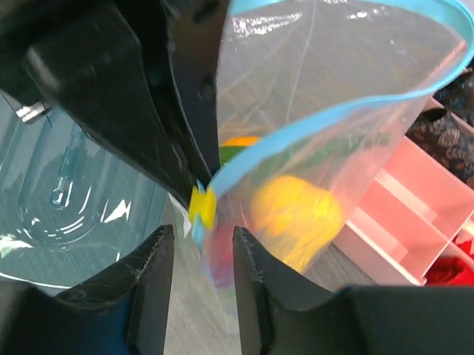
**Question:** Say how far the tool tip is from the yellow slider.
**Answer:** 0.8 inches

